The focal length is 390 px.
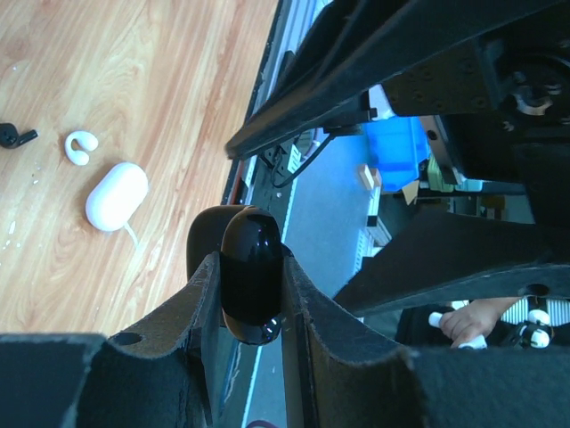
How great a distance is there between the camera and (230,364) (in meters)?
0.483

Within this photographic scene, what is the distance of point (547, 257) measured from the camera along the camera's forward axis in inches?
5.97

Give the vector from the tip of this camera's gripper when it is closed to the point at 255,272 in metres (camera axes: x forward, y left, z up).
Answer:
(-0.014, -0.002, -0.002)

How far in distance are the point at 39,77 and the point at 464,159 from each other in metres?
0.298

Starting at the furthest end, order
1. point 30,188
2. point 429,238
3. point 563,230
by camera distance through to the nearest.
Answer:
point 30,188 > point 429,238 > point 563,230

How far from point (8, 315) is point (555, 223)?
32.9cm

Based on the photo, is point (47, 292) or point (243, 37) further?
point (243, 37)

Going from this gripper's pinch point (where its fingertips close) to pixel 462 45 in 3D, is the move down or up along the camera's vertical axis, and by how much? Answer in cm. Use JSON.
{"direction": "up", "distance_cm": 7.7}

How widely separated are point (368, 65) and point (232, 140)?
0.175 feet

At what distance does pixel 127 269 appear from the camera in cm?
35.2

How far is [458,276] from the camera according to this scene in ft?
0.533

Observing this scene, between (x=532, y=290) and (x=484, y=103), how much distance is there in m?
0.076

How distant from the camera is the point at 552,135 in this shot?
146mm

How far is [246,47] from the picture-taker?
20.68 inches

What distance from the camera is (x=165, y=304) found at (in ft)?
0.305

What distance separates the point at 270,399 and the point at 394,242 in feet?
1.535

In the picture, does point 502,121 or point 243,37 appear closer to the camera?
point 502,121

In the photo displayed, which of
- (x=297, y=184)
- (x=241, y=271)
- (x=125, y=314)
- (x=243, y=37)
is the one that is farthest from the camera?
(x=297, y=184)

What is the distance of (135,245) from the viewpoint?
1.183ft

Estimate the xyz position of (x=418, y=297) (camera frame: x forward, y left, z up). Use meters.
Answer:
(0.167, -0.056, -0.035)

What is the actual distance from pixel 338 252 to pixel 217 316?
0.725 metres

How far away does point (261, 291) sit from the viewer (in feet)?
0.444

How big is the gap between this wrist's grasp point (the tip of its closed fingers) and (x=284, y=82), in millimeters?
70

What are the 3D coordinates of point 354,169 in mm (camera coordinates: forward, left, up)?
(904, -159, 102)

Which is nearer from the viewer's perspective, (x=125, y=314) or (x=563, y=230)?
(x=563, y=230)

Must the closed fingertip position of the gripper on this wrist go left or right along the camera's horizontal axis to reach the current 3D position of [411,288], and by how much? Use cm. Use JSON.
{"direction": "right", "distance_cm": 6.7}

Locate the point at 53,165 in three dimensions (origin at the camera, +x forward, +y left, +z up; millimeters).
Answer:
(290, 183, 38)
